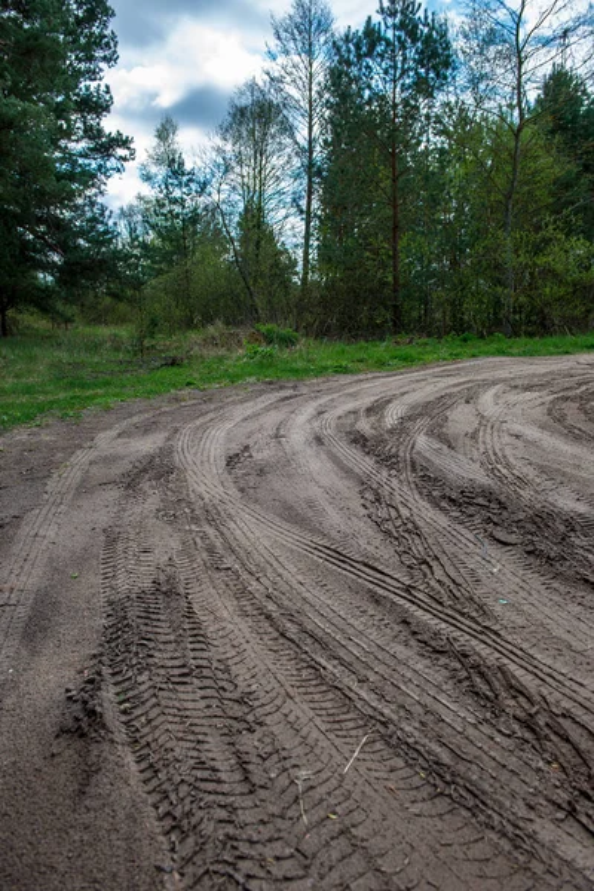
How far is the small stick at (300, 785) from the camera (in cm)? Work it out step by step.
Endpoints: (305, 770), (303, 825)
Physical span ~ 17.2 cm
Span in pixels = sqrt((305 - 303)**2 + (825 - 770)**2) = 55 px
Focal length ~ 530 px
Depth = focal length * physical span / span in pixels = 530 * 17.2 / 55 = 165.7 cm
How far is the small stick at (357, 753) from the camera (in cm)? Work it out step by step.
Endpoints: (367, 733), (344, 774)
Physical span ~ 15.6 cm
Span in pixels = sqrt((367 - 344)**2 + (774 - 733)**2) = 47 px
Depth = focal length * physical span / span in pixels = 530 * 15.6 / 47 = 175.9 cm
